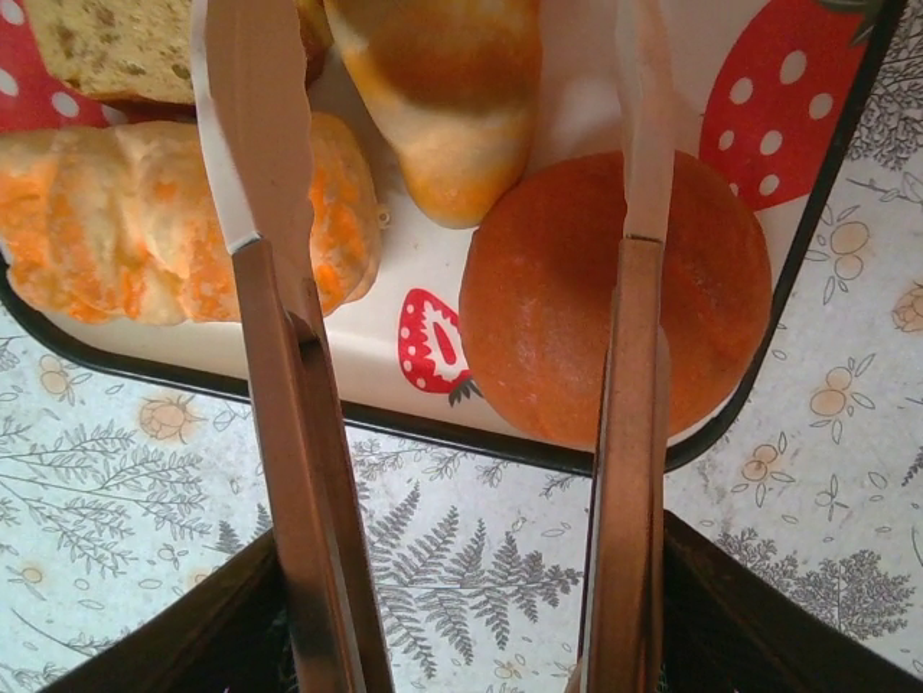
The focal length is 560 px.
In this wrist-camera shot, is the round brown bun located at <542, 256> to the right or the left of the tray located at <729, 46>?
Left.
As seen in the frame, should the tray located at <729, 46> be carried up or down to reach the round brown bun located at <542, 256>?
Down.
